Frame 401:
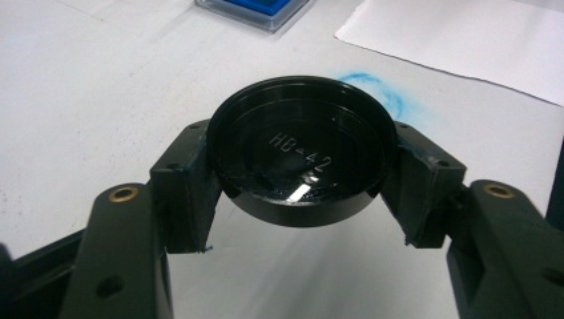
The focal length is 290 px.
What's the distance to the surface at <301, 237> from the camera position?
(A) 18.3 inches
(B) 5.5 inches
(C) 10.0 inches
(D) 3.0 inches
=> (B) 5.5 inches
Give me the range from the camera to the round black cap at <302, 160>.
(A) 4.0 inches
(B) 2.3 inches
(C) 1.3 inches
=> (A) 4.0 inches
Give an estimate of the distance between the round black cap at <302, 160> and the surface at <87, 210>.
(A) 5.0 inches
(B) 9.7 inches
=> (A) 5.0 inches
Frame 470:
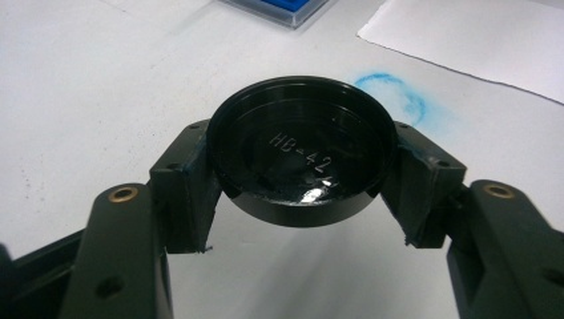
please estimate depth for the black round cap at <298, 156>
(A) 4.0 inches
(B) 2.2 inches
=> (A) 4.0 inches
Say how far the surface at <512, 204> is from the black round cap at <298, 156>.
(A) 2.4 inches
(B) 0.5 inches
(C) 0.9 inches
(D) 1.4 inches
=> (A) 2.4 inches
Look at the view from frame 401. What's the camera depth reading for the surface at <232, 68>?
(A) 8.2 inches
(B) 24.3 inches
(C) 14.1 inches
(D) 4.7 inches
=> (A) 8.2 inches
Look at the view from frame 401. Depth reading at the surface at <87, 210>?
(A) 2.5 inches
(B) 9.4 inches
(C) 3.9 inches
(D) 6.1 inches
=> (D) 6.1 inches
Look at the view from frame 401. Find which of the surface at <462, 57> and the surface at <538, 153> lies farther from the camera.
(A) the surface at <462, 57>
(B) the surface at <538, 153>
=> (A) the surface at <462, 57>
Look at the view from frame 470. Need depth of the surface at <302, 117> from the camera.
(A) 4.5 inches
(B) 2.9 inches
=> (A) 4.5 inches
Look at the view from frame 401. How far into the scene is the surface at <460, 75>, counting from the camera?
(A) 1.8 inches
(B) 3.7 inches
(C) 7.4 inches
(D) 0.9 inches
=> (C) 7.4 inches
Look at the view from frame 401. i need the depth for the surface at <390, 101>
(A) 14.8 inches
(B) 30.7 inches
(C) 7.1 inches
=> (C) 7.1 inches
